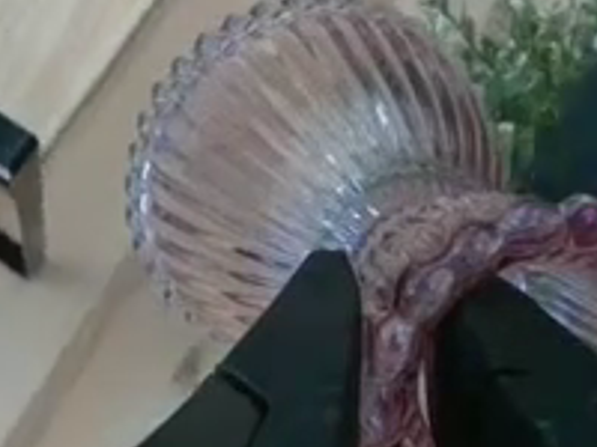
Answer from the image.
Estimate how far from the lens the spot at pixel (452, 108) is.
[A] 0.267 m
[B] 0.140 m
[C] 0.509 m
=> B
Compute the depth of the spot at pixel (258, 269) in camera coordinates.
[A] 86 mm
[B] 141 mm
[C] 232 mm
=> B
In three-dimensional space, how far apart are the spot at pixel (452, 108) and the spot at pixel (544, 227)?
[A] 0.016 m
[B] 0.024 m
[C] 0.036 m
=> C
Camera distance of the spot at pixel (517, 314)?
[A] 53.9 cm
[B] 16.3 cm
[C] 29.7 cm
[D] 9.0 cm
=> D
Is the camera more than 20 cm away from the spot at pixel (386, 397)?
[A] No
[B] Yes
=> A
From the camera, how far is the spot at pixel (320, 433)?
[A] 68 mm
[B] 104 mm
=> A
